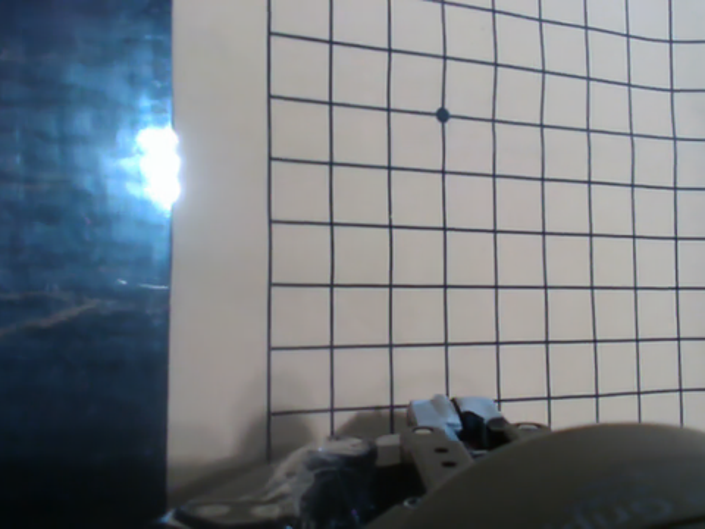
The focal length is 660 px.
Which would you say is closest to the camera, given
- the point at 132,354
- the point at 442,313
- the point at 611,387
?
the point at 132,354

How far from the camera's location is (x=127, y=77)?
0.222 meters

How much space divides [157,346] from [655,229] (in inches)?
8.73

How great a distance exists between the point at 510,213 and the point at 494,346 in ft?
0.179

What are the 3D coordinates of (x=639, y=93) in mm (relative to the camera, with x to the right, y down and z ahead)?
(130, -77, 305)

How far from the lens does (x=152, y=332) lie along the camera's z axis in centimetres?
22.0

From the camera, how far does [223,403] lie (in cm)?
22.7

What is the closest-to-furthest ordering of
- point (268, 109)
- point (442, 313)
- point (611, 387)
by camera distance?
point (268, 109)
point (442, 313)
point (611, 387)

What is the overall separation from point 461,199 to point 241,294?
0.319 feet

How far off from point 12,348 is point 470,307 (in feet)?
0.540

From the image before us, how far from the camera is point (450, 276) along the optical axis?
263mm

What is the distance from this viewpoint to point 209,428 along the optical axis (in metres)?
0.225

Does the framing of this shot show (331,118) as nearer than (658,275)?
Yes

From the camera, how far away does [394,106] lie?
0.259 m

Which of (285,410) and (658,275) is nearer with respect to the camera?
(285,410)

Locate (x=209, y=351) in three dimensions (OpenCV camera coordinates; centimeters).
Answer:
(-4.9, 3.0, 22.6)

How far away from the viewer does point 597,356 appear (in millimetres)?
287

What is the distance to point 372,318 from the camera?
0.250m

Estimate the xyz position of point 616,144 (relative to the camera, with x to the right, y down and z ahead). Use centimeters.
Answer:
(11.6, -5.3, 29.8)

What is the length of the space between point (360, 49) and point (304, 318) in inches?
4.10

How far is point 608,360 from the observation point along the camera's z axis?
0.290m

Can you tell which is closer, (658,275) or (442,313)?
(442,313)

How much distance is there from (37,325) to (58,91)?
2.96 inches
